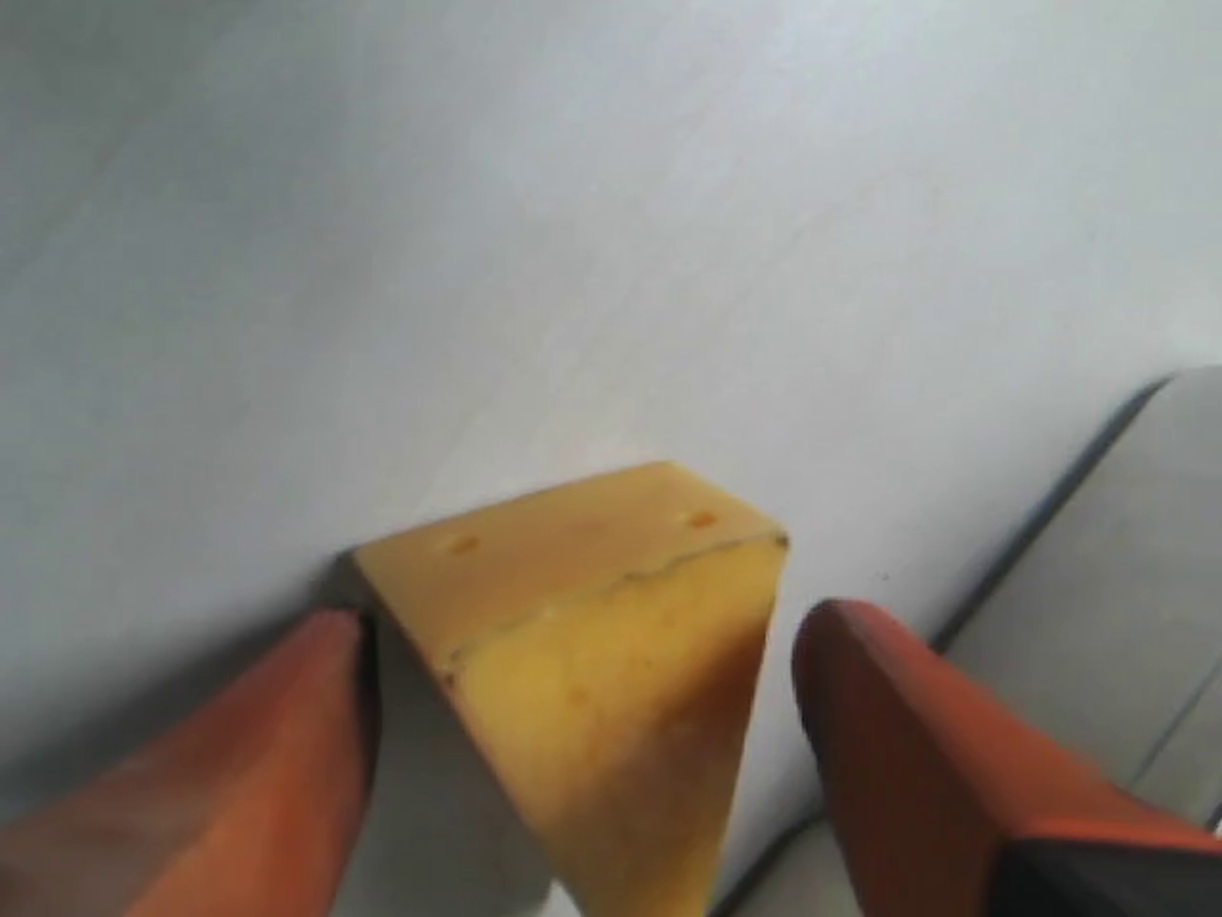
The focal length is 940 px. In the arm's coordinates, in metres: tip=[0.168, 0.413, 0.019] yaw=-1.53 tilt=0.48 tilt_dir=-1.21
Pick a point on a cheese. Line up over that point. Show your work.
Cheese: pixel (573, 728)
Where the gripper would land: (604, 668)
Error right in the image: about -0.009 m
Error up in the image: about -0.001 m
Image right, in the arm's axes = (cos(yaw), sin(yaw)) = (cos(-1.53), sin(-1.53)) = (0.041, -0.999)
Image up, in the arm's axes = (-sin(yaw), cos(yaw)) = (0.999, 0.041)
Move = error right * image right + error up * image up = -0.009 * (0.041, -0.999) + (-0.001) * (0.999, 0.041) = (-0.001, 0.009) m
Goal = tip + move = (0.168, 0.413) + (-0.001, 0.009) = (0.167, 0.422) m
Distance to move = sqrt((-0.001)^2 + 0.009^2) = 0.009 m
Lined up before moving (within 0.02 m)? 0.009 < 0.02, so yes
